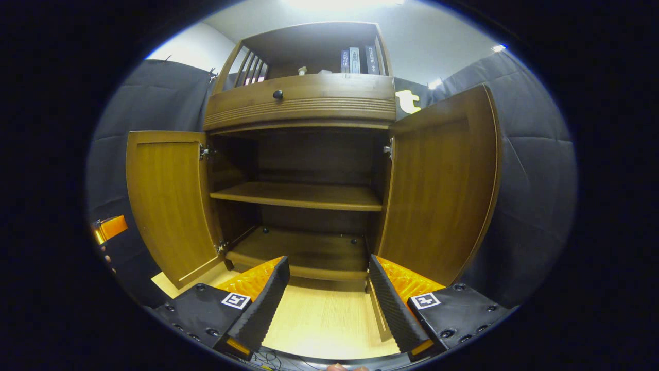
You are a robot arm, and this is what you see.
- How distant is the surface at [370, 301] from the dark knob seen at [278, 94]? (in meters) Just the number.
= 0.769
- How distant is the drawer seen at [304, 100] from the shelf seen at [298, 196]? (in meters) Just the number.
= 0.290
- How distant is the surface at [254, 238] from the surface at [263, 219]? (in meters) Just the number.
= 0.151
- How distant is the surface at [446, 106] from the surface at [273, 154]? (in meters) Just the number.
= 0.685
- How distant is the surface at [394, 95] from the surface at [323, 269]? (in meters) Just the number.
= 0.615
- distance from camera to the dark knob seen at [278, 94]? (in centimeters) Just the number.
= 31.9
